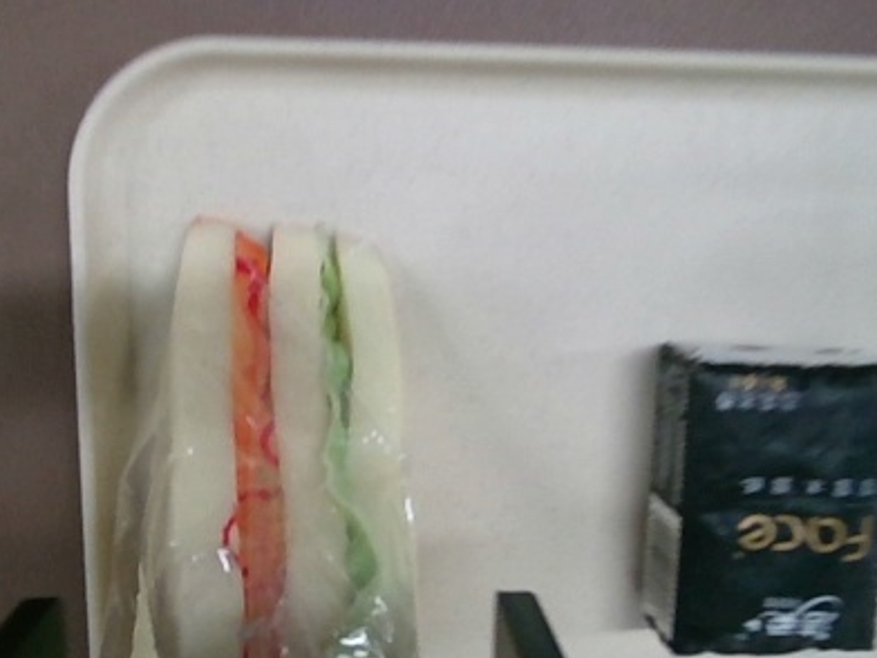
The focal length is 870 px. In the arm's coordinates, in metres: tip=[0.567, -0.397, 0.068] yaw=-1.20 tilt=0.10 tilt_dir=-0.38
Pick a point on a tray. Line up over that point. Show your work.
Tray: pixel (578, 164)
Going straight down, the gripper lands at: (340, 609)
Error right in the image ≈ 0.060 m
Error up in the image ≈ 0.088 m
Image right, in the arm's axes = (cos(yaw), sin(yaw)) = (cos(-1.20), sin(-1.20)) = (0.362, -0.932)
Image up, in the arm's axes = (-sin(yaw), cos(yaw)) = (0.932, 0.362)
Move = error right × image right + error up × image up = 0.060 × (0.362, -0.932) + 0.088 × (0.932, 0.362) = (0.104, -0.024) m
New position = tip + move = (0.567, -0.397) + (0.104, -0.024) = (0.671, -0.421) m
Distance to move = √(0.104² + (-0.024)²) = 0.107 m
Lined up already (within 0.02 m)? 0.107 ≥ 0.02, so no
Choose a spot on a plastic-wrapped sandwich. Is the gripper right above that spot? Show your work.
Plastic-wrapped sandwich: pixel (278, 522)
Going straight down, the gripper lands at: (340, 609)
Error right in the image ≈ -0.011 m
Error up in the image ≈ 0.017 m
Image right, in the arm's axes = (cos(yaw), sin(yaw)) = (cos(-1.20), sin(-1.20)) = (0.362, -0.932)
Image up, in the arm's axes = (-sin(yaw), cos(yaw)) = (0.932, 0.362)
Move = error right × image right + error up × image up = -0.011 × (0.362, -0.932) + 0.017 × (0.932, 0.362) = (0.012, 0.016) m
New position = tip + move = (0.567, -0.397) + (0.012, 0.016) = (0.579, -0.381) m
Distance to move = √(0.012² + 0.016²) = 0.02000 m
Lined up (within 0.02 m)? 0.02000 ≥ 0.02, so no
